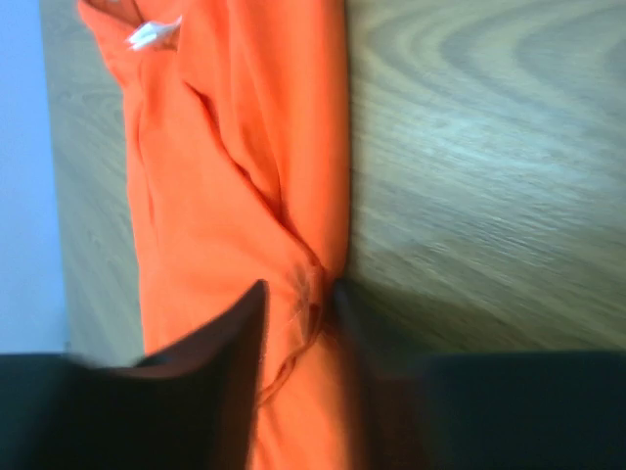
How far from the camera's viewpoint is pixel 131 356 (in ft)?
1.32

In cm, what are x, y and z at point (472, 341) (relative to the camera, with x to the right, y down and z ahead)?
(4.6, 3.0, 11.1)

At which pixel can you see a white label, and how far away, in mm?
[152,34], 227 mm

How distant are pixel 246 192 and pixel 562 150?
115 millimetres

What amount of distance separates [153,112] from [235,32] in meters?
0.11

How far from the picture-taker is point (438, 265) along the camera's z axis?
11.7cm

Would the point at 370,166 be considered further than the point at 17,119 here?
No

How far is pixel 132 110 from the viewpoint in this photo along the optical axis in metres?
0.27

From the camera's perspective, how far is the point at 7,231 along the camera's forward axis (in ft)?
2.19

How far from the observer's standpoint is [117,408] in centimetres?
4.1

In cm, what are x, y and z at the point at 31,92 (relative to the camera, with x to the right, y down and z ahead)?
(-45.4, -23.3, 61.2)

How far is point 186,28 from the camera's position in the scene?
18.5 centimetres

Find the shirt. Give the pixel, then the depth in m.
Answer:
(235, 166), 0.169 m

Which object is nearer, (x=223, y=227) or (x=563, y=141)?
(x=563, y=141)

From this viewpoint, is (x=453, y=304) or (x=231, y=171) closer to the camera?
(x=453, y=304)

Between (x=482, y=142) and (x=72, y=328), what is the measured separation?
795 mm

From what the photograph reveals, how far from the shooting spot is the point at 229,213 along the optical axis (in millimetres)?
181

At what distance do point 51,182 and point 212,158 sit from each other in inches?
25.12

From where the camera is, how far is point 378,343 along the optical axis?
85mm
